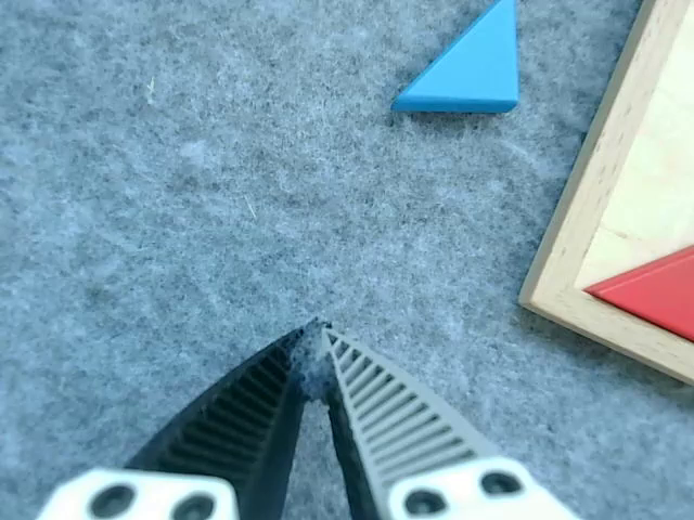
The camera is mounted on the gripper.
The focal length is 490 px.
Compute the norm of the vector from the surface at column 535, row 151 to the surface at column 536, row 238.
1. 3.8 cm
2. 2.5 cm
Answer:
2.
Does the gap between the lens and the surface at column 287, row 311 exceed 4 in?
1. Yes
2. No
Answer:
1.
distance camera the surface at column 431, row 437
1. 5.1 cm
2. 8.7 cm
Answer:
2.
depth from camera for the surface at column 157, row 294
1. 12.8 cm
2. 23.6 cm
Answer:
1.
